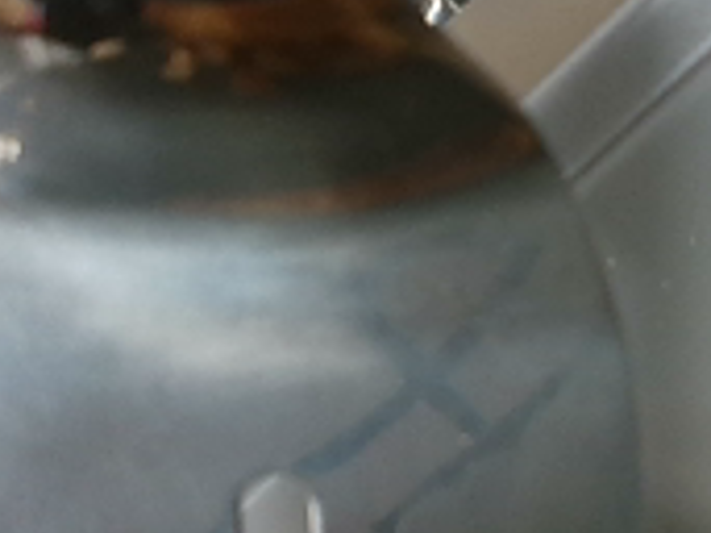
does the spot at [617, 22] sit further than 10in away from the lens No
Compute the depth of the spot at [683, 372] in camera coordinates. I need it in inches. Approximately 5.2in
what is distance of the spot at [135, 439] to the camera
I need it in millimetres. Approximately 80mm
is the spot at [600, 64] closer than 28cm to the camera Yes
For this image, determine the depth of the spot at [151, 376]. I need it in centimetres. Approximately 7.9cm
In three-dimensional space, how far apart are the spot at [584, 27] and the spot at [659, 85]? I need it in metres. Approximately 0.009m
